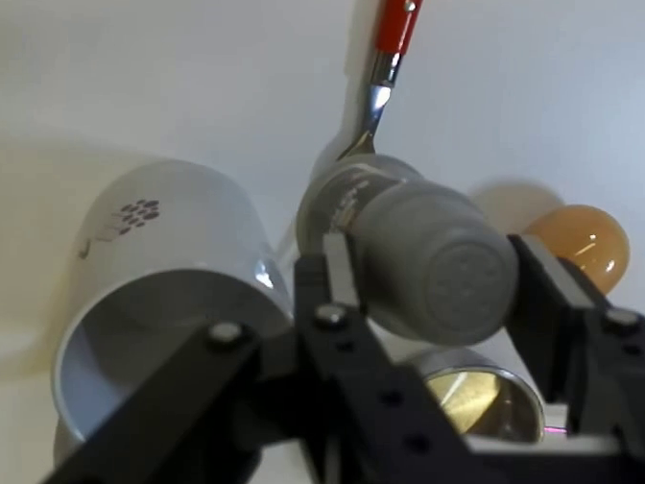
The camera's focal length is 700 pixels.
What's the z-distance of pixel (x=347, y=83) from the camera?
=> ~29.6 cm.
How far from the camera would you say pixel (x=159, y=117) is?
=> ~28.6 cm.
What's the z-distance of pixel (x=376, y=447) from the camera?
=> ~9.1 cm.
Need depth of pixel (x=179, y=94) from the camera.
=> ~28.4 cm.
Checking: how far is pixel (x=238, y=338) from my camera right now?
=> ~11.8 cm.
